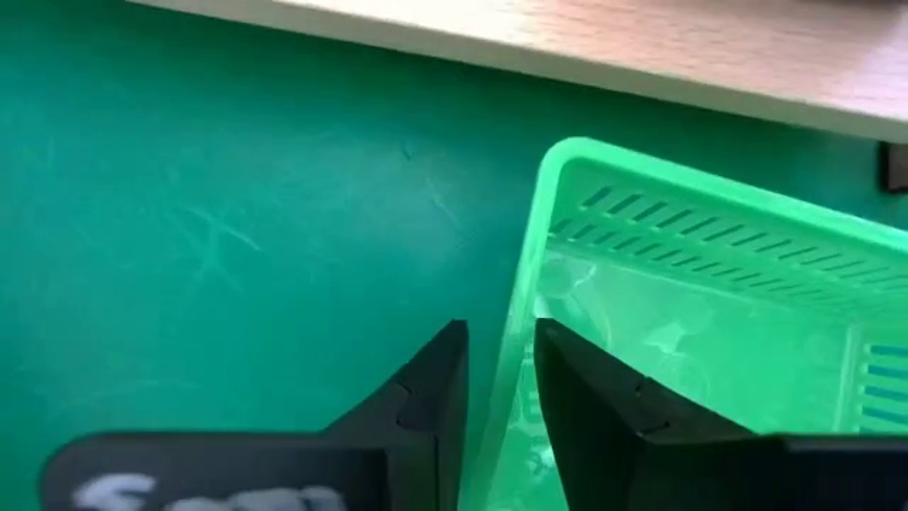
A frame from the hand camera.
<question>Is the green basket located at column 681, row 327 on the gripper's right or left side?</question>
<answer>Right</answer>
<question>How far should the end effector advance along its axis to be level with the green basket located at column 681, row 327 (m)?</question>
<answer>Roughly 0.039 m</answer>
